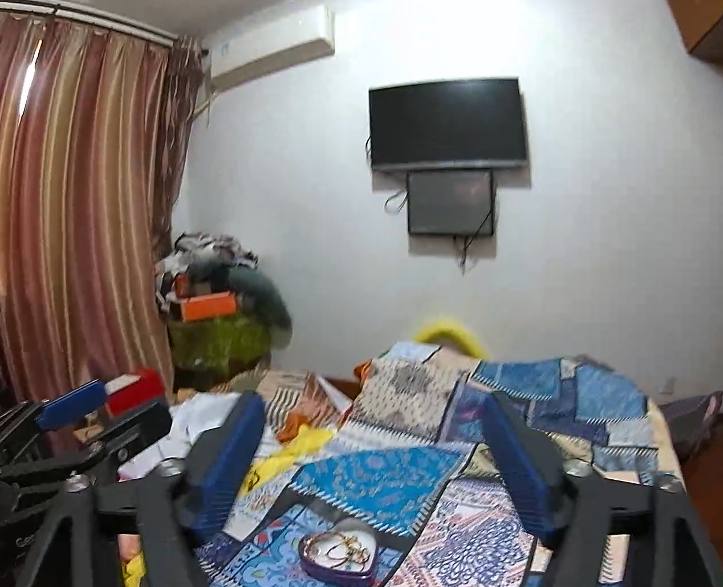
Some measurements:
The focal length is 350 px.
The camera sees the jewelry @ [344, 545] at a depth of 0.358 m.
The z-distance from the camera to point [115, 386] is 1.035 m.
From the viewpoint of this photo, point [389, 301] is 1.761 m away.
